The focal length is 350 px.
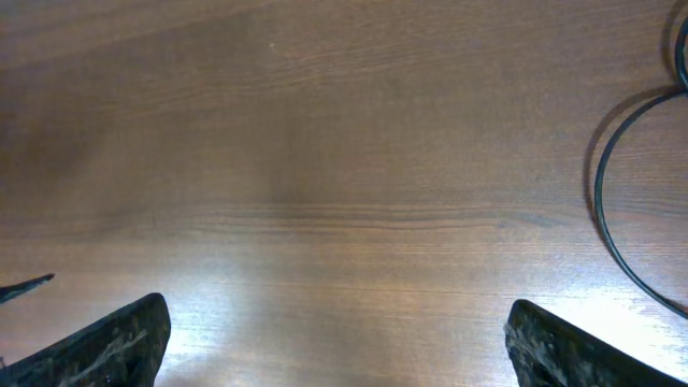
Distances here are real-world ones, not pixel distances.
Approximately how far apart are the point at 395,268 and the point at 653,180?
0.261 metres

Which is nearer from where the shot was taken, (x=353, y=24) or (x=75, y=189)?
(x=353, y=24)

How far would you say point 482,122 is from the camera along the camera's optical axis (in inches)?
14.07

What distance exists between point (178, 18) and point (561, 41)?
441 mm

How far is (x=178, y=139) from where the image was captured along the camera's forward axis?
1.518ft

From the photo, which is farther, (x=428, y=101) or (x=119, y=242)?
(x=119, y=242)

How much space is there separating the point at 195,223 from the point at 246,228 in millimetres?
79

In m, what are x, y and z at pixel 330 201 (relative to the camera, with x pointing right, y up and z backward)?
(-0.013, -0.011, -0.413)

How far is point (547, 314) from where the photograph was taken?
81mm

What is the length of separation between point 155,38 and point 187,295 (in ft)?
1.148

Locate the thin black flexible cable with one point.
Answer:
(597, 194)

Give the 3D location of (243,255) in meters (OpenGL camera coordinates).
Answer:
(-0.127, -0.082, -0.454)

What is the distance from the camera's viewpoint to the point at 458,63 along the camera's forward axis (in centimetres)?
35.8

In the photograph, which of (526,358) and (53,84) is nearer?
(526,358)

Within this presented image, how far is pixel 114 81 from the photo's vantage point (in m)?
0.483

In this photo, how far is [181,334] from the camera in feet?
1.636

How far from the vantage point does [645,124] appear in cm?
31.9

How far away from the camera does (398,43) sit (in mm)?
372
